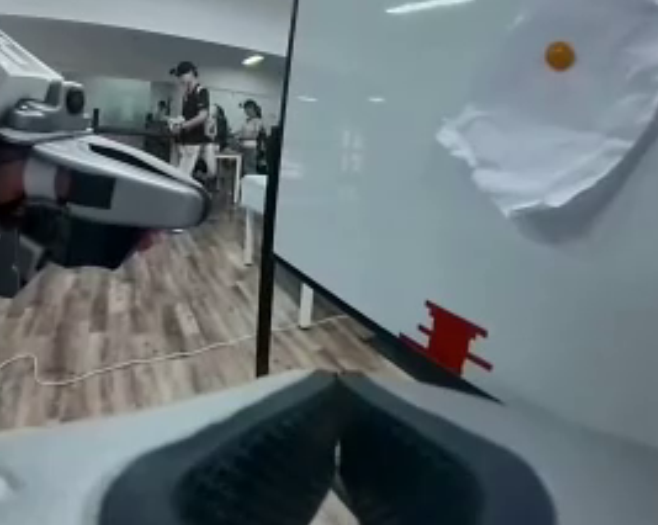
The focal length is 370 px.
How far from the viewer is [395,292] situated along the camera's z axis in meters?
0.597

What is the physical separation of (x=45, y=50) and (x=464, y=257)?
551.3 centimetres

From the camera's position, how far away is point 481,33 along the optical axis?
0.396 m

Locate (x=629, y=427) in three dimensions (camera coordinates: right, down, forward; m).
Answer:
(0.309, 0.188, 0.322)

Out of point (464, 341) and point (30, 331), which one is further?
point (30, 331)

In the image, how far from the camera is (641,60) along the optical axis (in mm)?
251

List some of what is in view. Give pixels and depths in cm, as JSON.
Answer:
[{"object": "paper", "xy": [570, 112], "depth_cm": 32.6}]

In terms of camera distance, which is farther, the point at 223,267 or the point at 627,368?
the point at 223,267

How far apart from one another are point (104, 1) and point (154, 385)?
155.35 inches

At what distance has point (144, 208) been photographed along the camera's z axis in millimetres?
197

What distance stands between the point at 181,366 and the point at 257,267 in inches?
56.77

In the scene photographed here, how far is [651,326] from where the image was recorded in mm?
299

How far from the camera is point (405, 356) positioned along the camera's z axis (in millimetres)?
591

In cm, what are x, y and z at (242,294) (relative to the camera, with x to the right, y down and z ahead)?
(-60.7, 23.4, 263.0)

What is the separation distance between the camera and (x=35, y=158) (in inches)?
6.78

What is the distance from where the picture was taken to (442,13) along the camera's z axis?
439 millimetres

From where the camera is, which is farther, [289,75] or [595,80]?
[289,75]

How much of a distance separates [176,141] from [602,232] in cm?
429.8
